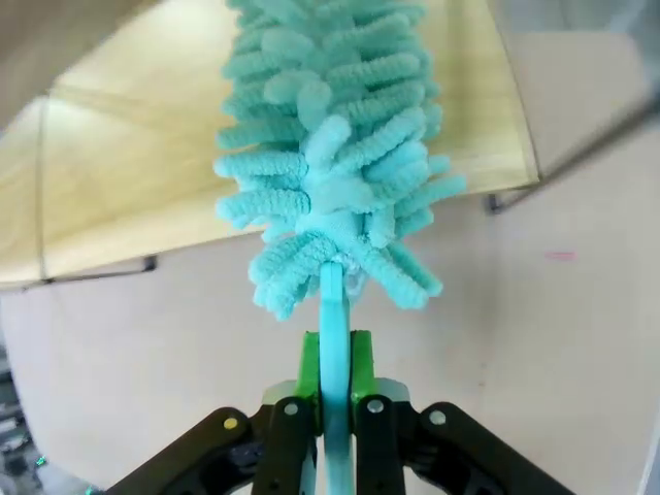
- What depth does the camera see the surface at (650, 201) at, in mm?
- Approximately 264 millimeters.
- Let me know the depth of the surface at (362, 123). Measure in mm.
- Approximately 111 millimeters.
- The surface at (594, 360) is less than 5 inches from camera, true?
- No.
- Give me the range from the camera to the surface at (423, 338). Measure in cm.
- Approximately 34.5 centimeters.
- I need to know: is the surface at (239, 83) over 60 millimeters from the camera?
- Yes.
